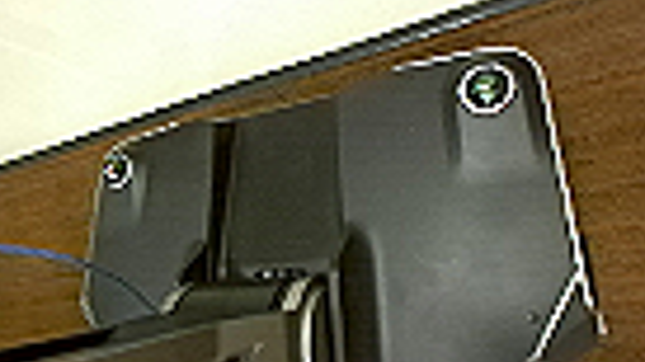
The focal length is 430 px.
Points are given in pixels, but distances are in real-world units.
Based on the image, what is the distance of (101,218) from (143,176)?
10.0 centimetres

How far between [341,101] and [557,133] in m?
0.25

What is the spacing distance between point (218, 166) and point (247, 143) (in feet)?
0.18

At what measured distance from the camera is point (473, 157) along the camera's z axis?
17.25 inches

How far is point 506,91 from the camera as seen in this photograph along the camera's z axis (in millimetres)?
432

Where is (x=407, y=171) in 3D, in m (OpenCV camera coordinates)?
(0.093, -0.010, 0.463)

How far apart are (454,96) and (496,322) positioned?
23.5cm

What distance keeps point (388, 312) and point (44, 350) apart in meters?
0.29

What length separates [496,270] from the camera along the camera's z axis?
408 mm

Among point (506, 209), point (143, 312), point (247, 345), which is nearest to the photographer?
point (247, 345)

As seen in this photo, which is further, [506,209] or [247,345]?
[506,209]

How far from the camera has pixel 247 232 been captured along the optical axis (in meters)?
0.57

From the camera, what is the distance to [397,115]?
48.2cm

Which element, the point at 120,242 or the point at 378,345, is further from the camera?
the point at 120,242

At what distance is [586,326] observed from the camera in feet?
1.26

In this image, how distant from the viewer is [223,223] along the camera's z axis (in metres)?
0.58

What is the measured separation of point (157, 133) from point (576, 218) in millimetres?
568

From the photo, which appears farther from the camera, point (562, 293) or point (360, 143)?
point (360, 143)

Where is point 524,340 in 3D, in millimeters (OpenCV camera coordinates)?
(185, 147, 384)

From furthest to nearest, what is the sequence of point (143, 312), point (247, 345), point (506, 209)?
point (143, 312) > point (506, 209) > point (247, 345)

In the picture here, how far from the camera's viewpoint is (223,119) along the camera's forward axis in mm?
647

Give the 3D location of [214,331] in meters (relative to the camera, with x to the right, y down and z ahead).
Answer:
(-0.081, 0.113, 0.319)

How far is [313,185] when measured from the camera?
21.47 inches
